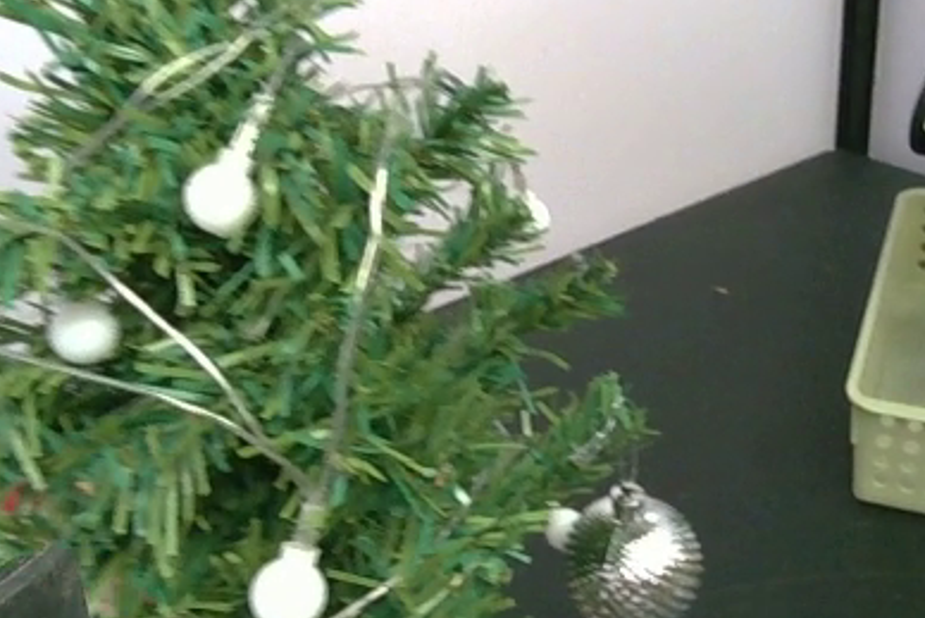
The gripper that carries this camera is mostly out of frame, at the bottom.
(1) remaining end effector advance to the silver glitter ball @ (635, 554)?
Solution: 16.7 cm forward.
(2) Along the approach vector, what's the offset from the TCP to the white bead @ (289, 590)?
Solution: Close to 7.5 cm.
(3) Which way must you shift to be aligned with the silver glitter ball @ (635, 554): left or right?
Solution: Right, judging by the image.
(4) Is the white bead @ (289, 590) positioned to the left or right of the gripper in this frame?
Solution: I'd say left.
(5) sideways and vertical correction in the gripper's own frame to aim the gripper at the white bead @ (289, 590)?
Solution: To line the gripper up with the white bead @ (289, 590) in its own frame, it should move 4.8 cm left and 6.9 cm down.
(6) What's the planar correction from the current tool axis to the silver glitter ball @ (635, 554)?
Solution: Move the gripper 3.7 cm right and 13.9 cm down.
